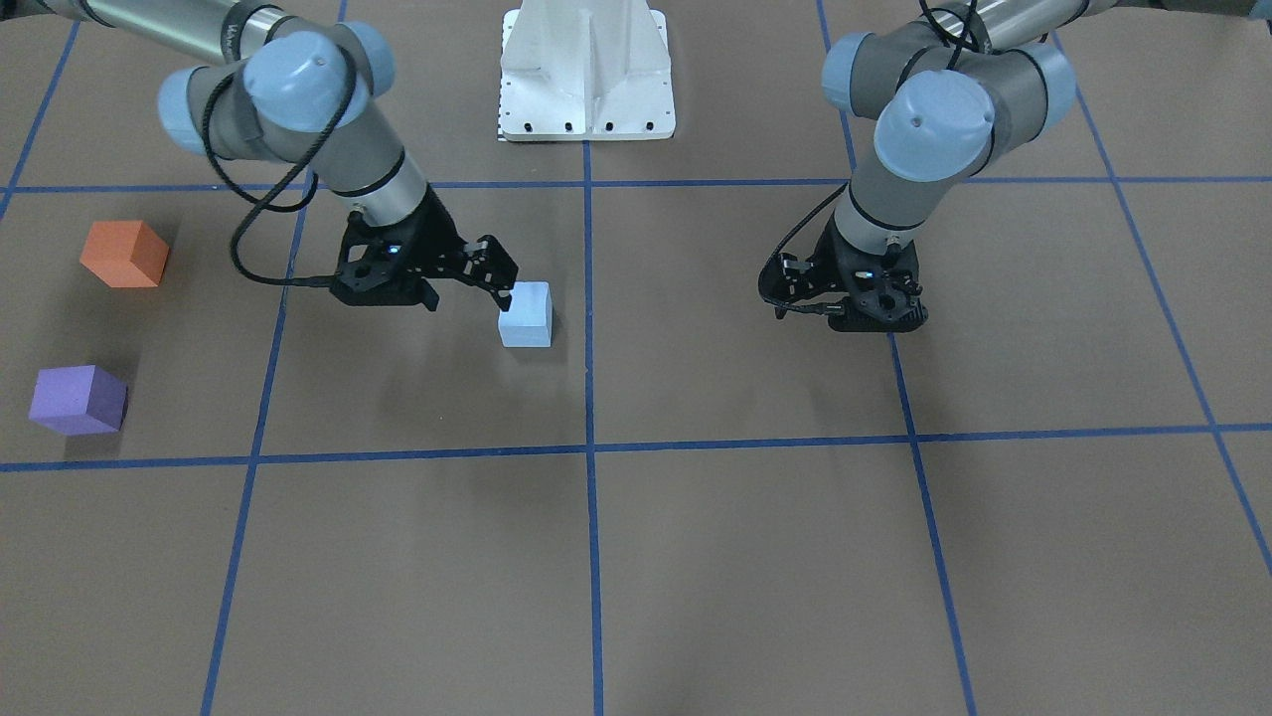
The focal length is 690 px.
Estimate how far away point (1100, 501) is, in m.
0.841
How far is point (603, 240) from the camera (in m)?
0.961
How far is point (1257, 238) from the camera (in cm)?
101.6
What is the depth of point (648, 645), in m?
0.747
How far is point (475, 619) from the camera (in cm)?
75.0
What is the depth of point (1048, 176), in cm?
104.6
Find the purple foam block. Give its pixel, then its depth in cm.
(67, 401), 76.4 cm
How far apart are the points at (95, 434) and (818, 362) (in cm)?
88.1
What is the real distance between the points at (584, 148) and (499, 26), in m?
0.284
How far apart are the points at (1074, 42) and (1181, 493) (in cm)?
78.4
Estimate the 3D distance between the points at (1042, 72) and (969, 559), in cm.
53.0
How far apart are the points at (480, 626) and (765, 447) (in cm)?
38.9
